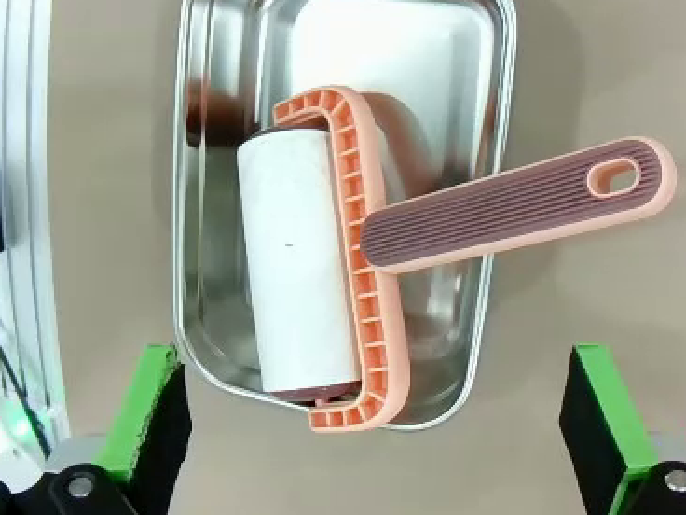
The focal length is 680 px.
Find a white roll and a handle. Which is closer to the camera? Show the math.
White roll: at (288, 194), depth: about 25.4 cm
Handle: at (619, 181), depth: about 19.5 cm
Comparison: 19.5 < 25.4
Closer to the camera: handle
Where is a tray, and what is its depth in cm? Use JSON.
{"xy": [399, 23], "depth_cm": 28.4}
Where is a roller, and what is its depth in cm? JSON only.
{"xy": [325, 271], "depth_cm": 25.0}
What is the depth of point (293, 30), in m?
0.295
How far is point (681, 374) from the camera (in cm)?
28.8
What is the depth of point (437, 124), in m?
0.289
